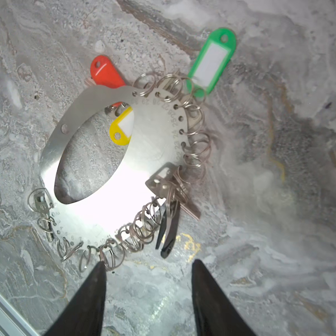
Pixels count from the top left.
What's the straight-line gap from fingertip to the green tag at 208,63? 14.2 cm
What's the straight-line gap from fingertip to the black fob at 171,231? 7.4 cm
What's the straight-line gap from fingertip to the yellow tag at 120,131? 10.8 cm
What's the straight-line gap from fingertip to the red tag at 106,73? 15.4 cm
